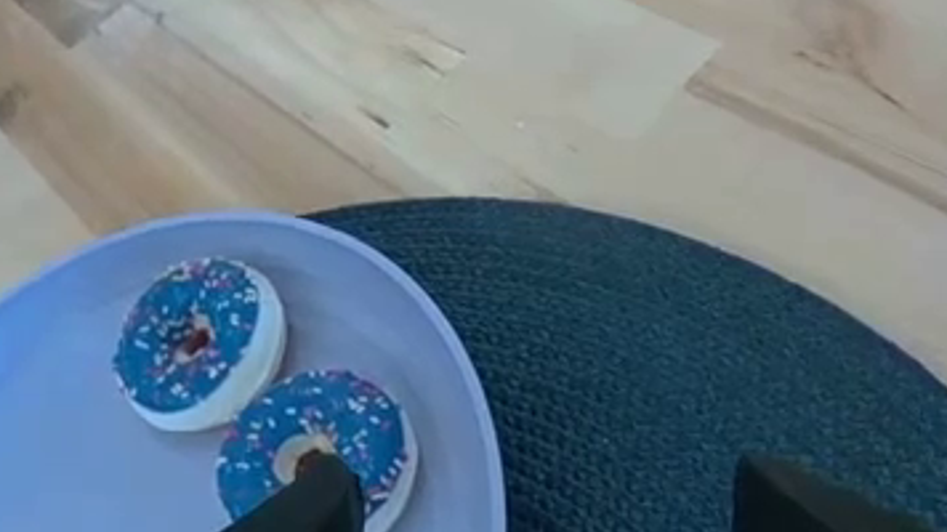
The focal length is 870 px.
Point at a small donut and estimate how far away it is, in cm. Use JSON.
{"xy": [203, 344], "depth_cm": 22.8}
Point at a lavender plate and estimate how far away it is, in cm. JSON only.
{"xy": [14, 506], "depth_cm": 24.1}
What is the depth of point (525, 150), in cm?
25.8
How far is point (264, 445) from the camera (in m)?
0.21
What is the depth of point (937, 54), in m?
0.23
